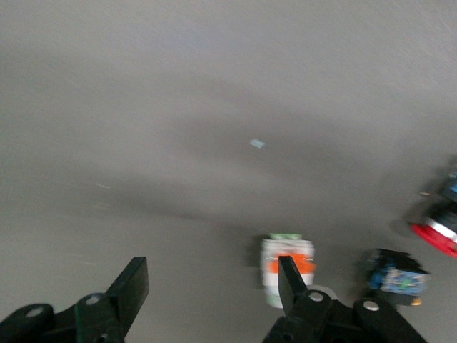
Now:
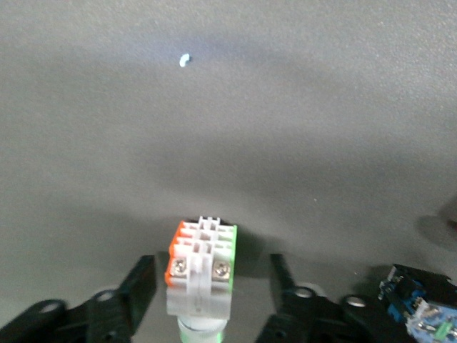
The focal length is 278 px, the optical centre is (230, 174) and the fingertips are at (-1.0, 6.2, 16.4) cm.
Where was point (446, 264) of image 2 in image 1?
[406, 246]
